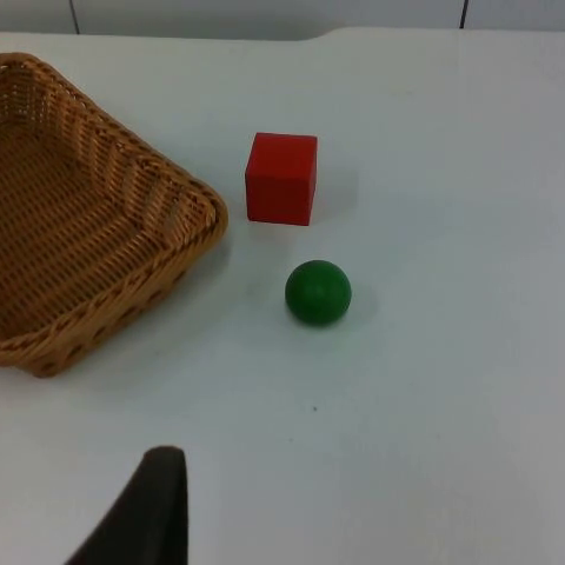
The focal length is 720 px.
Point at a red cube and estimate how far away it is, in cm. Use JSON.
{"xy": [283, 177], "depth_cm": 50.7}
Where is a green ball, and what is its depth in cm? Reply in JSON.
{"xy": [318, 292], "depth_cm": 45.5}
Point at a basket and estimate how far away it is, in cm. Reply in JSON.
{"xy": [207, 215], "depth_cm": 47.2}
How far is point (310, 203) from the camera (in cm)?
53.3
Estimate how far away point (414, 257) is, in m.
0.515
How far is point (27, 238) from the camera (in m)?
0.538
